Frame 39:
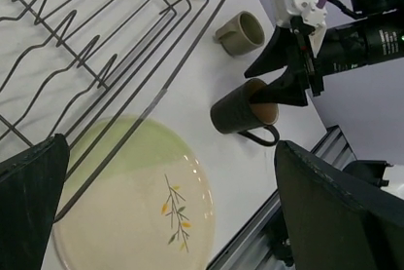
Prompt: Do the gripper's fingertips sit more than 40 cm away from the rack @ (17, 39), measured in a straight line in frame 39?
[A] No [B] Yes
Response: [A]

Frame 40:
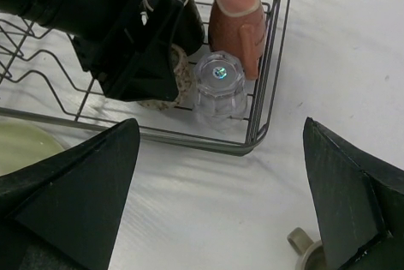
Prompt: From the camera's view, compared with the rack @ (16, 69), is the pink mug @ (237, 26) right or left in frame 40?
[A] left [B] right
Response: [B]

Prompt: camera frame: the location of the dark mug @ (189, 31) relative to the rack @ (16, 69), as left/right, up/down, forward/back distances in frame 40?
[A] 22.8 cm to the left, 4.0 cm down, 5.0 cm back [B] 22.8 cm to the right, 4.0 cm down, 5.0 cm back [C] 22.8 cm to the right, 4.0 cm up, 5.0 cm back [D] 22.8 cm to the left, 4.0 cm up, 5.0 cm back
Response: [C]

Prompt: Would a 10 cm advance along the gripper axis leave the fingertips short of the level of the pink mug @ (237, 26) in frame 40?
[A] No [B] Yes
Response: [B]

